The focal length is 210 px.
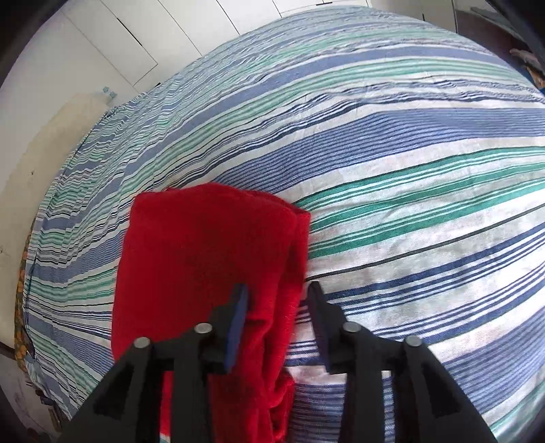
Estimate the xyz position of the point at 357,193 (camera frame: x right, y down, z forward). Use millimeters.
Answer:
(58, -27, 141)

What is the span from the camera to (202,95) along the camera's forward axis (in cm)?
40.4

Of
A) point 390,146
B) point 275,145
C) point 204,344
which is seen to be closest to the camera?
point 204,344

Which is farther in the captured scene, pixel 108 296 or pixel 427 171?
pixel 108 296

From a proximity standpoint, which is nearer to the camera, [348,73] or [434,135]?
[434,135]

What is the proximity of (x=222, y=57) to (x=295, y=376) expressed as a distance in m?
0.94

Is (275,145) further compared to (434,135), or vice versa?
(275,145)

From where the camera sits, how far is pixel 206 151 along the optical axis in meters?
0.26

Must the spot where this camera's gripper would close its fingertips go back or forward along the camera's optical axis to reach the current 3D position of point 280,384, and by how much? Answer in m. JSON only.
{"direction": "back", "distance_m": 0.022}

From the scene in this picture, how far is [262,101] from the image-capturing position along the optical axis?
256 mm

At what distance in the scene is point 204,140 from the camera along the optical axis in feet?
0.89

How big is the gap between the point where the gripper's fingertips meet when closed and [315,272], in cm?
2.7

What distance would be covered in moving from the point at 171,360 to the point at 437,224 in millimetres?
161

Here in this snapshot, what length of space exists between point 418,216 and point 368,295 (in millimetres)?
61

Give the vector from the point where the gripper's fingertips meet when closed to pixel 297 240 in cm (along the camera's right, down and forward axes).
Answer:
(1.3, -3.1, 0.4)

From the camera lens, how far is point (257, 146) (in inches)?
8.30

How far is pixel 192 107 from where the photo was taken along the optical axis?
39.0 centimetres

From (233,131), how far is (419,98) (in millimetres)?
229

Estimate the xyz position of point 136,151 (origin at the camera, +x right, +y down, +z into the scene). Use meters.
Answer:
(-0.370, -0.215, 0.441)

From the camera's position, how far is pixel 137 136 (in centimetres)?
52.4

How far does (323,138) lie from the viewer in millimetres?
175

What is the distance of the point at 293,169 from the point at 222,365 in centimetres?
15.5

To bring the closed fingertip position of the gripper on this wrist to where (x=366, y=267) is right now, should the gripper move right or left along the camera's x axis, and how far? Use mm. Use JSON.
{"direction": "right", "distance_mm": 55}

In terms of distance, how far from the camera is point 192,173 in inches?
9.64

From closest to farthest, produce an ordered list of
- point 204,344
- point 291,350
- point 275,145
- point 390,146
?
1. point 204,344
2. point 291,350
3. point 390,146
4. point 275,145

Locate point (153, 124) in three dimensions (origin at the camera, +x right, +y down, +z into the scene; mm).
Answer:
(-366, -324, 495)

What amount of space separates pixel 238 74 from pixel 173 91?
0.45 m
